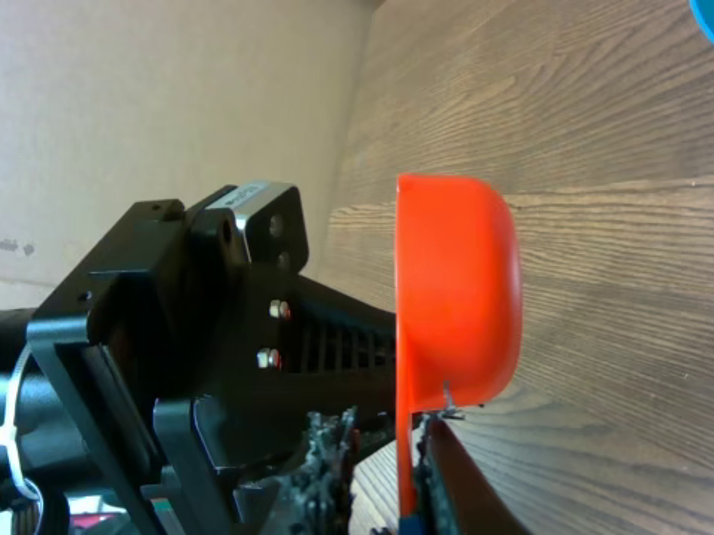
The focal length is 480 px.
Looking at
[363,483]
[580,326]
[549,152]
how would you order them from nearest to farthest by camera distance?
[580,326] < [549,152] < [363,483]

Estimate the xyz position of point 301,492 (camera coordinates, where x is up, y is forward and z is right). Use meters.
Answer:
(-0.029, 0.064, -0.007)

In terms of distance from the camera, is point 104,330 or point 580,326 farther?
point 580,326

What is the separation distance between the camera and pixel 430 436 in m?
0.081

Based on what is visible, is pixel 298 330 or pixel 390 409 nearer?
pixel 390 409

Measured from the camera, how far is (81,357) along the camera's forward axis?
0.106 metres

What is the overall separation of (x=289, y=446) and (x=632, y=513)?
0.261 metres

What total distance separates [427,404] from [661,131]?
29.5 cm

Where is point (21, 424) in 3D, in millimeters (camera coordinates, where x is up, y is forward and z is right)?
(-39, 125, -82)

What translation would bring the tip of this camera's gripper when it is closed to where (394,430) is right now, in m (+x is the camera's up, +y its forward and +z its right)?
(-0.012, 0.042, 0.004)

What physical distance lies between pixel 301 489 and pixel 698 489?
11.01 inches

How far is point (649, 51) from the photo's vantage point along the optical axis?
323mm

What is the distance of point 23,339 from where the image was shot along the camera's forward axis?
13.5 centimetres

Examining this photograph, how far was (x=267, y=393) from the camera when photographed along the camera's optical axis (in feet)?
0.382

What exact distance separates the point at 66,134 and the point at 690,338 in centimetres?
77.9

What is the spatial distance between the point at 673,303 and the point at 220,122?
2.318ft

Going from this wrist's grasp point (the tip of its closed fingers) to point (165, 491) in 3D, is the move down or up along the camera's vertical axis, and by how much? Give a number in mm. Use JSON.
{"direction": "down", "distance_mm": 22}

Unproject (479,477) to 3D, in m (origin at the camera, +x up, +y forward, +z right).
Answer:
(-0.030, 0.067, 0.017)

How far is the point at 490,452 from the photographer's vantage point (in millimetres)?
399

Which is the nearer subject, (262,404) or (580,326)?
(262,404)

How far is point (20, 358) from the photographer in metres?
0.129

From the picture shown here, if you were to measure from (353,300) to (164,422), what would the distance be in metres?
0.066

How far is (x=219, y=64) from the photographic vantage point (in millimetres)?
782

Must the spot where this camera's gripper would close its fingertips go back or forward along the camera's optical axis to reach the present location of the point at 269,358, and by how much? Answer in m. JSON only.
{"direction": "forward", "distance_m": 0.033}

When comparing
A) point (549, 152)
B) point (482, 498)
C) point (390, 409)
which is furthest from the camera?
point (549, 152)

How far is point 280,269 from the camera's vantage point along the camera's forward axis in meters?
0.161

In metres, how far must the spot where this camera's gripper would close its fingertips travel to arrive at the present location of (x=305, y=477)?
0.031
